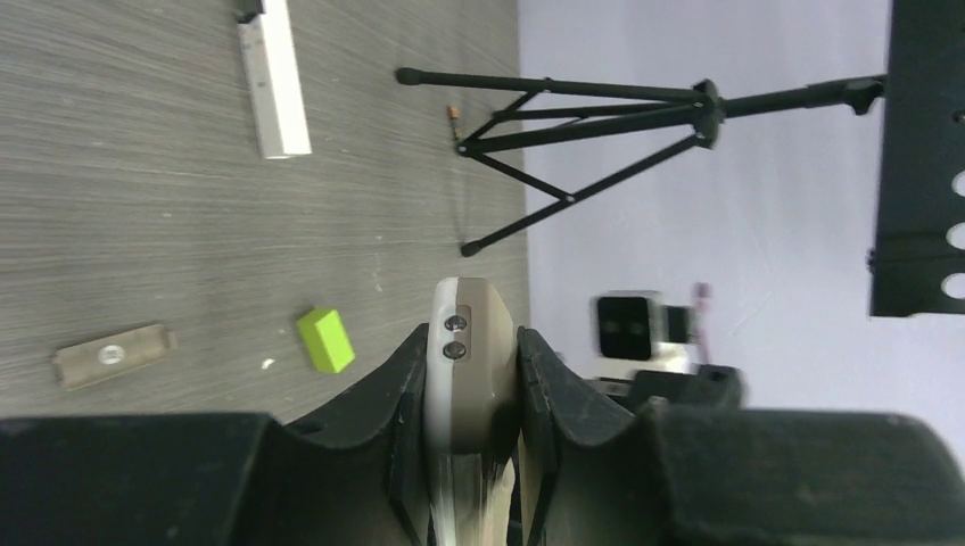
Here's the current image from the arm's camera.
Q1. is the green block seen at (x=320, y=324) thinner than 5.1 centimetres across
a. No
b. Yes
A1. b

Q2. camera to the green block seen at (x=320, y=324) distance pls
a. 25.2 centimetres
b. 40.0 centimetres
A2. b

